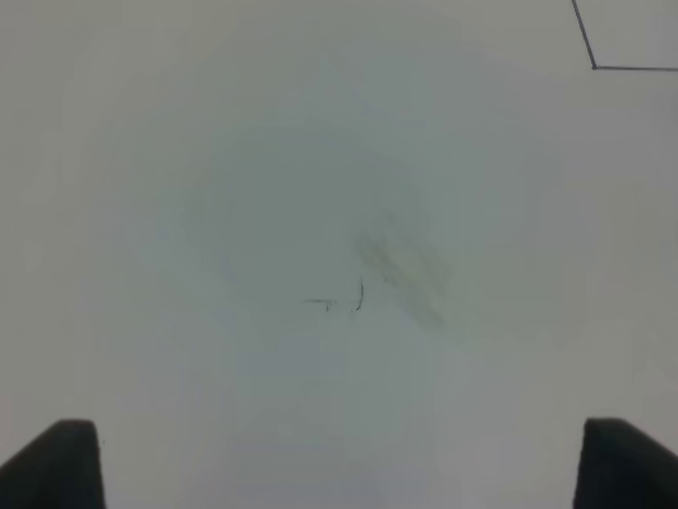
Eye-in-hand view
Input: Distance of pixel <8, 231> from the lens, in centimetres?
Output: Seen from the camera, pixel <8, 231> lies at a depth of 41.2cm.
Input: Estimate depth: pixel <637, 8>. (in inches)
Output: From where the picture was taken, pixel <637, 8> is about 21.1in away.
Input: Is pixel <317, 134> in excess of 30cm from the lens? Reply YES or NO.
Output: YES
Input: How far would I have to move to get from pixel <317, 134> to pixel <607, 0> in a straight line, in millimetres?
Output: The straight-line distance between pixel <317, 134> and pixel <607, 0> is 235mm.
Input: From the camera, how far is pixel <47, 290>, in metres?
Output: Pixel <47, 290> appears at a camera distance of 0.394m.
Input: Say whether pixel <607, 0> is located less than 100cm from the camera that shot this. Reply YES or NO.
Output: YES
